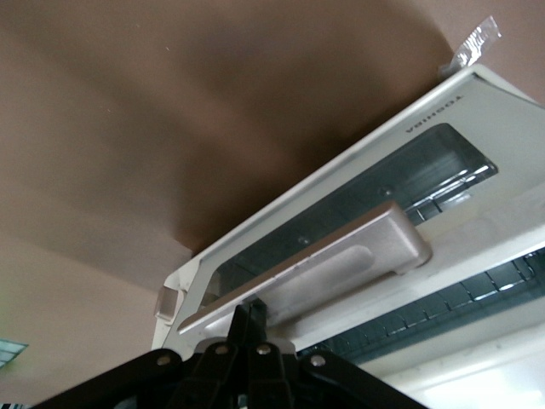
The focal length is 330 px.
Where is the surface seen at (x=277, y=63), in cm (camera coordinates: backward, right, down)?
(-24.9, 0.1, -10.8)

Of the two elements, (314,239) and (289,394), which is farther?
(314,239)

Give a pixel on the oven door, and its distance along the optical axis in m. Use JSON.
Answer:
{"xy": [358, 200], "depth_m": 0.262}

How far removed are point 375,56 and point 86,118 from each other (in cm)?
23.4

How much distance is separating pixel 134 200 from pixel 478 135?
0.299 meters

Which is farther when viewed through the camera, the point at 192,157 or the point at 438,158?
the point at 192,157

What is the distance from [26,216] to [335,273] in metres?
0.337

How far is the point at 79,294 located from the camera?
433mm

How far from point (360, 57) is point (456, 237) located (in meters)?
0.167

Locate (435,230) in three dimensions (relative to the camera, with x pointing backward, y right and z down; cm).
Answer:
(-18.2, 8.9, 1.4)

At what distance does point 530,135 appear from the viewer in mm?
180

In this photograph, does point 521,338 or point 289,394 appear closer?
point 289,394

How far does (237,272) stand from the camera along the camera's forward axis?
1.011 feet

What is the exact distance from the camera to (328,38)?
23.9 centimetres

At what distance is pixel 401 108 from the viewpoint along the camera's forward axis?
0.286 m

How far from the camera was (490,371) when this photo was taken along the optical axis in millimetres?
148

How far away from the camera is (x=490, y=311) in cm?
14.6

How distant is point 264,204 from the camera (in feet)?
1.151
